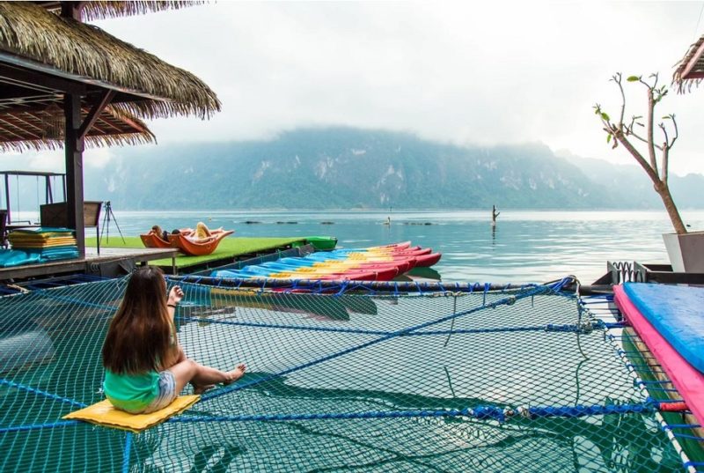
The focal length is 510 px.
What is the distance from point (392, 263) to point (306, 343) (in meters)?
5.27

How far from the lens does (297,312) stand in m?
7.44

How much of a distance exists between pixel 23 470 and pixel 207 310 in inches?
152

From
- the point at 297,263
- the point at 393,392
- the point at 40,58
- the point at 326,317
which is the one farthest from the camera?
the point at 297,263

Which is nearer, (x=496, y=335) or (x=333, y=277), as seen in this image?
(x=496, y=335)

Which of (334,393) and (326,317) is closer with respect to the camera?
(334,393)

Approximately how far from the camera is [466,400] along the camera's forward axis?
427 cm

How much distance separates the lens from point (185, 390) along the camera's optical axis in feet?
14.3

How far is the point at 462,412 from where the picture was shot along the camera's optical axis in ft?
9.39

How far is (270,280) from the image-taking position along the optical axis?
606cm

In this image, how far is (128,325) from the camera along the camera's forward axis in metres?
2.89

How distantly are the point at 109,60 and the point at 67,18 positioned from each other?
1189 millimetres

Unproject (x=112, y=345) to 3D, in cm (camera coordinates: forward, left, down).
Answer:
(291, 135, 62)

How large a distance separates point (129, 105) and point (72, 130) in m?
1.36

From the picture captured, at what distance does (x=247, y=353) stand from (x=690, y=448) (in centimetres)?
374

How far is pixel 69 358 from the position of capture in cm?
528

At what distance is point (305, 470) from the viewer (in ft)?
10.2

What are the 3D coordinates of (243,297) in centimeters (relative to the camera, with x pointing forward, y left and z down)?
(746, 158, 88)

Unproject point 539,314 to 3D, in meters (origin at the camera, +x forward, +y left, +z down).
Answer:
(6.23, -2.26, 0.95)

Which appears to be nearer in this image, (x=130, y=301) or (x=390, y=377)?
(x=130, y=301)

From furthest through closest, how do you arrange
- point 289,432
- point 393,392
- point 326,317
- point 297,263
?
point 297,263 → point 326,317 → point 393,392 → point 289,432

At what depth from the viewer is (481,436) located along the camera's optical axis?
3.54m

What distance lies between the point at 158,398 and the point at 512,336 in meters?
3.92
